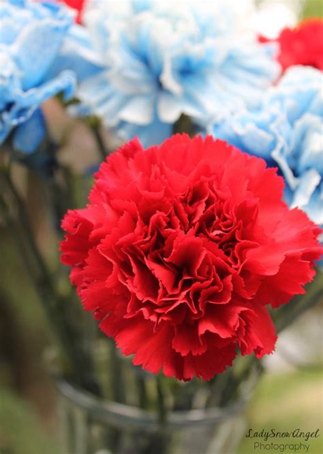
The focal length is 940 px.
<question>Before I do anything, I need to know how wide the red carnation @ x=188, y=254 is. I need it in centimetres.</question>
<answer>Roughly 6.7 cm.</answer>
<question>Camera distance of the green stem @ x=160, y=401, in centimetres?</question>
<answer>I'd estimate 33.4 cm.</answer>
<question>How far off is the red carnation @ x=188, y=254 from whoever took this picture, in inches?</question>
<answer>Roughly 10.0 in from the viewpoint.</answer>
